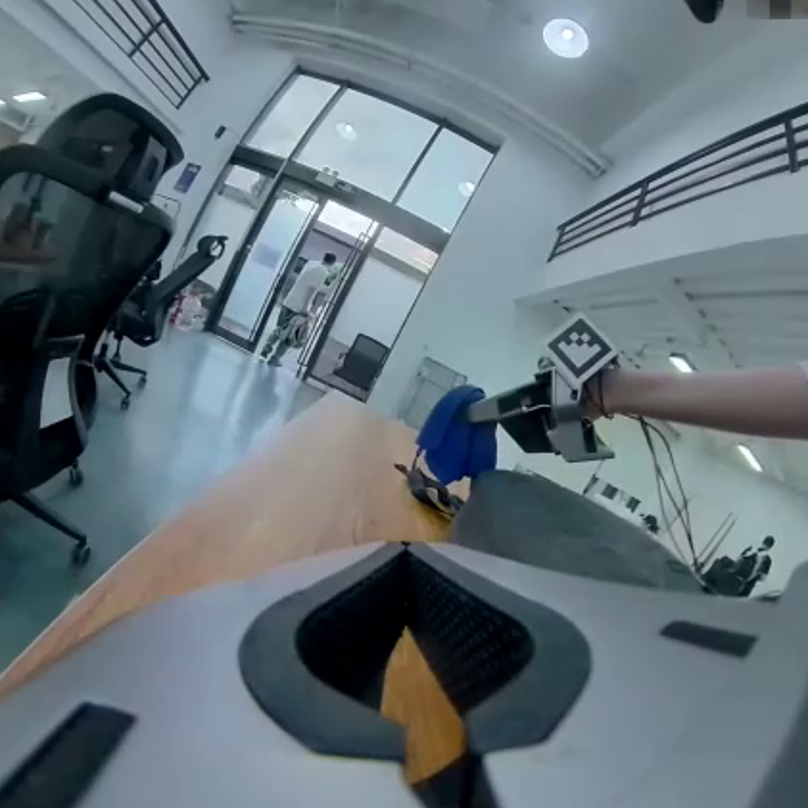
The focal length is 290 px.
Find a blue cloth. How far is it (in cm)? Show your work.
Location: (459, 448)
Endpoints: (443, 395), (468, 476)
Apparent size = √((468 - 443)² + (476 - 395)²) = 85 px
Physical size ≈ 11.4 cm
Distance from the camera = focal length · physical size / apparent size = 290 · 11.4 / 85 = 38.9 cm
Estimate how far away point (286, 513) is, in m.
0.284
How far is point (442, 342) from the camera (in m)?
3.791
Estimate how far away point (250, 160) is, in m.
3.336
